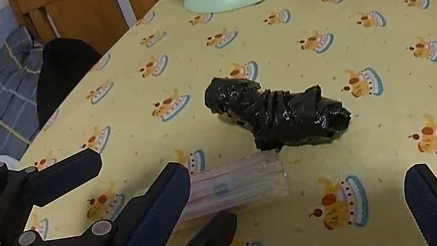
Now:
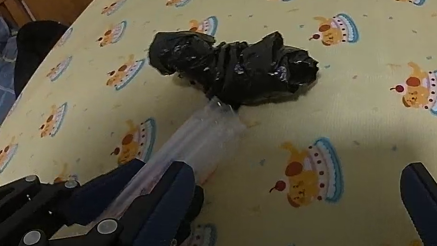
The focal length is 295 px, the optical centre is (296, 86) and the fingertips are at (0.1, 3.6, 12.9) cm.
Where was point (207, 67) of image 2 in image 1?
[258, 112]
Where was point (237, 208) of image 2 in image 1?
[281, 229]
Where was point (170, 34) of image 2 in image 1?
[225, 80]
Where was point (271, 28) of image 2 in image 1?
[310, 80]
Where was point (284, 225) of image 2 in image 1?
[320, 243]
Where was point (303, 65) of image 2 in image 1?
[339, 115]
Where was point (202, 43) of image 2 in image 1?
[254, 91]
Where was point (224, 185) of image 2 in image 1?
[271, 210]
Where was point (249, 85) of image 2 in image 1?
[294, 129]
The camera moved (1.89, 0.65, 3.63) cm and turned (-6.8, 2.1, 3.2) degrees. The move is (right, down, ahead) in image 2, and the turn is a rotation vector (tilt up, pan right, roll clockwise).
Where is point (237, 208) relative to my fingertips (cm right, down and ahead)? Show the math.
Match in image 1: (281, 229)
Lens distortion: too large to triangulate
Depth by eye ~ 13.9 cm
Right of the camera ~ -3.0 cm
Down from the camera ~ 6.2 cm
From the fingertips = (right, down, depth) - fingertips = (-3.0, 6.2, 13.9) - (0.1, 3.6, 12.9) = (-3.1, 2.6, 1.0) cm
Would closing now pinch that exact spot? no
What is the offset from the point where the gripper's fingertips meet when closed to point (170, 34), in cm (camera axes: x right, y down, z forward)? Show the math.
Match in image 1: (225, 80)
Lens distortion: too large to triangulate
Depth by eye ~ 16.8 cm
Right of the camera ~ -7.8 cm
Down from the camera ~ -3.2 cm
From the fingertips = (right, down, depth) - fingertips = (-7.8, -3.2, 16.8) - (0.1, 3.6, 12.9) = (-7.9, -6.8, 3.9) cm
Would closing now pinch that exact spot? no
